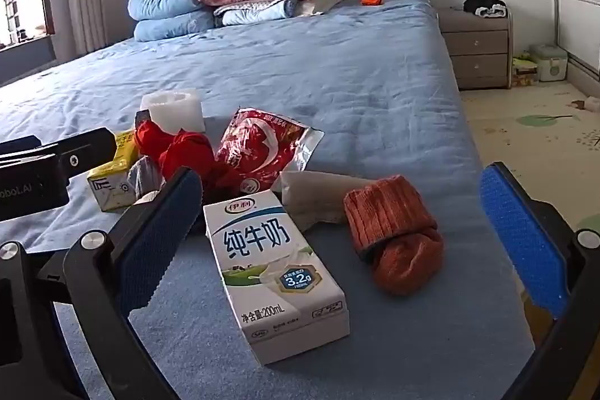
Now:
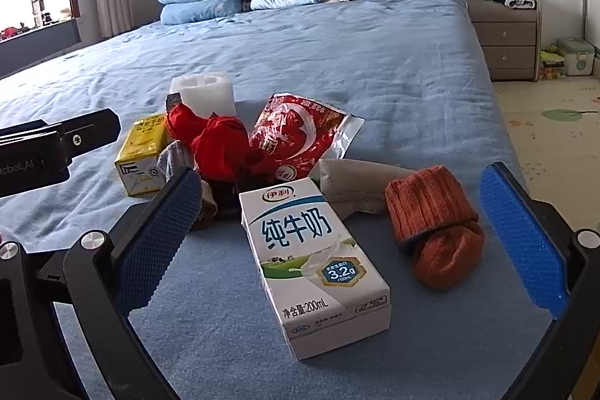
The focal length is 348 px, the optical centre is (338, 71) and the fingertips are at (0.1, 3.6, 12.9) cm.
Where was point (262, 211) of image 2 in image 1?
[224, 222]
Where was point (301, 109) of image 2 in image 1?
[263, 124]
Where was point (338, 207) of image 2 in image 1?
[301, 217]
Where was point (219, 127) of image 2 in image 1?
[184, 143]
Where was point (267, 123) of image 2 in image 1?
[232, 138]
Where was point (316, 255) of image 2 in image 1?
[275, 263]
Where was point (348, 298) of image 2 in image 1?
[304, 303]
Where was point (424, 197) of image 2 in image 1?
[381, 206]
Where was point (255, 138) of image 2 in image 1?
[221, 153]
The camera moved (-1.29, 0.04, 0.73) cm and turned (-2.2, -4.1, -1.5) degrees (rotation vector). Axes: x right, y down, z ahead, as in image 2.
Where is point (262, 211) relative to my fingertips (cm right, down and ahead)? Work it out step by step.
Match in image 1: (224, 222)
Lens distortion: too large to triangulate
Depth ≈ 19.2 cm
Right of the camera ≈ -4.5 cm
Down from the camera ≈ 8.4 cm
From the fingertips = (right, down, depth) − fingertips = (-4.5, 8.4, 19.2) − (0.1, 3.6, 12.9) = (-4.6, 4.8, 6.3) cm
Between the fingers? no
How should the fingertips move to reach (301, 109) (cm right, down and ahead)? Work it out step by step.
Match in image 1: (263, 124)
Lens distortion: too large to triangulate
Depth ≈ 29.1 cm
Right of the camera = (x − centre x) × depth / focal length = (301 − 338) × 29.1 / 348 = -3.1 cm
Down from the camera = (y − centre y) × depth / focal length = (109 − 71) × 29.1 / 348 = 3.2 cm
From the fingertips = (right, down, depth) − fingertips = (-3.1, 3.2, 29.1) − (0.1, 3.6, 12.9) = (-3.2, -0.4, 16.2) cm
Between the fingers? no
